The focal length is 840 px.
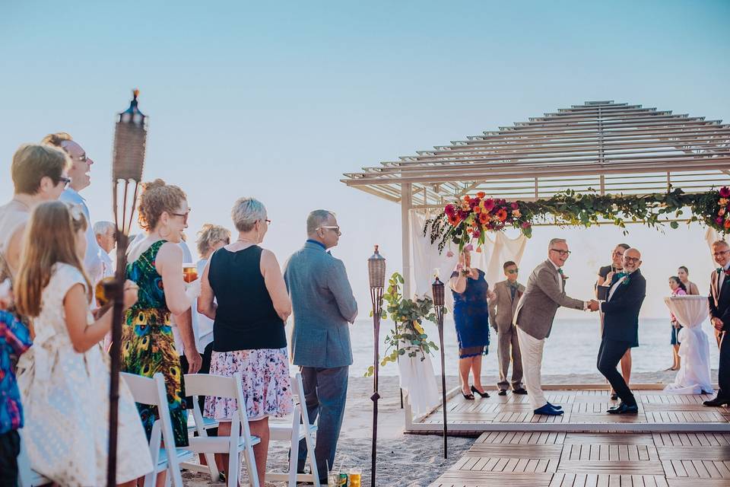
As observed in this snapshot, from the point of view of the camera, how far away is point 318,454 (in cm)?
609

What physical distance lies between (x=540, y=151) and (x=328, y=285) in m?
3.94

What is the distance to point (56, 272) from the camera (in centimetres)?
305

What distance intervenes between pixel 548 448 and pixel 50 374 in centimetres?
519

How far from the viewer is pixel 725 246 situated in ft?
30.6

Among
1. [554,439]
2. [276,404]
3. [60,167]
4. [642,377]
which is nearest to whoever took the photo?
[60,167]

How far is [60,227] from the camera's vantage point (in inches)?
120

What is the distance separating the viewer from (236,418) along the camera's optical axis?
173 inches

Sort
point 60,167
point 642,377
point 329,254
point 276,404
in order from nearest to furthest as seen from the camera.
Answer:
1. point 60,167
2. point 276,404
3. point 329,254
4. point 642,377

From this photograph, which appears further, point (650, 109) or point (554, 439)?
point (650, 109)

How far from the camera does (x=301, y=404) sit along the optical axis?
5.43 meters

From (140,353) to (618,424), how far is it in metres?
5.46

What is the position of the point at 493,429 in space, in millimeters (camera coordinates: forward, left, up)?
(8367, -1291, -1863)

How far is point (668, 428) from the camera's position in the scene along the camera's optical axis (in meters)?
8.08

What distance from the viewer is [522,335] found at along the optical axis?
885 cm

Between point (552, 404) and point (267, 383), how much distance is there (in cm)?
558

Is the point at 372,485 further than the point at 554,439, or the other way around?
the point at 554,439

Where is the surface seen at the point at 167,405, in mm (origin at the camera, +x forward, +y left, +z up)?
(4078, 963, -789)

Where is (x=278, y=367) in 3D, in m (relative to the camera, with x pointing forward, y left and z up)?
(5.00, 0.52, -0.74)

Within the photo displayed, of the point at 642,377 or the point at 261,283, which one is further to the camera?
the point at 642,377

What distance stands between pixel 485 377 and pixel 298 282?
17.3 meters

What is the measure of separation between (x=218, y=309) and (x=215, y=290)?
117 mm

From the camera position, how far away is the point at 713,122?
34.0 ft
